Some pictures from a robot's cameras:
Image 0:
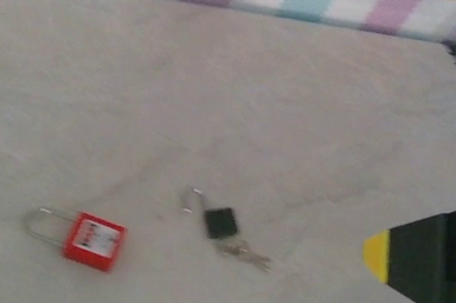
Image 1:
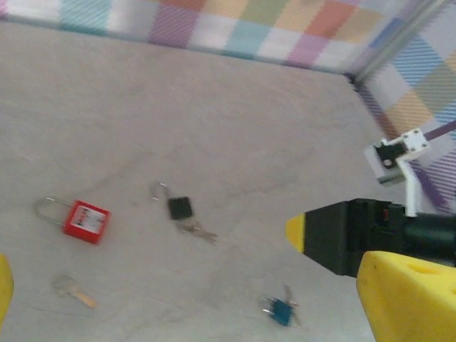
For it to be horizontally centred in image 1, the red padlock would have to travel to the right.
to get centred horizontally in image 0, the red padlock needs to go right.
